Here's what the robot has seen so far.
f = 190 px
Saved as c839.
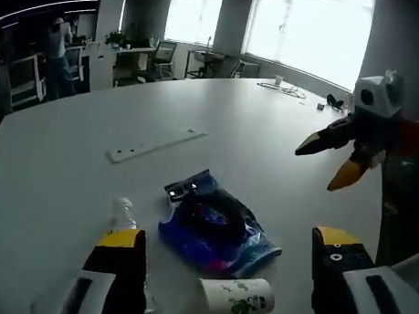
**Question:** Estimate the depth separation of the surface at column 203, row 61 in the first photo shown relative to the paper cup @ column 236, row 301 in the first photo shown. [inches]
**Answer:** ~106.2 inches

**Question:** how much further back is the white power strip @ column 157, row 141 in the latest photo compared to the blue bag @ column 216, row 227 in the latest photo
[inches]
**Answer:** ~9.5 inches

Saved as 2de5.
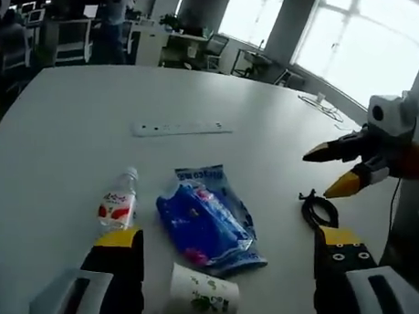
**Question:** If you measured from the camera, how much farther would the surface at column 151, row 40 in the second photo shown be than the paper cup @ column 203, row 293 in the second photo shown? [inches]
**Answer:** ~93.3 inches

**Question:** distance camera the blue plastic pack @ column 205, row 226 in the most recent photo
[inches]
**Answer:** ~10.6 inches

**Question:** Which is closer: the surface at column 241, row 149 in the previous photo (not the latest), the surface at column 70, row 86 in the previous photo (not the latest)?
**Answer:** the surface at column 241, row 149 in the previous photo (not the latest)

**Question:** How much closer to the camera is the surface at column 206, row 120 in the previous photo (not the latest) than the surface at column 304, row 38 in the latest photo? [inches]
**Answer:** 61.4 inches

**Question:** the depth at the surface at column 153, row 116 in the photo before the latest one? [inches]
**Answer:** ~25.2 inches

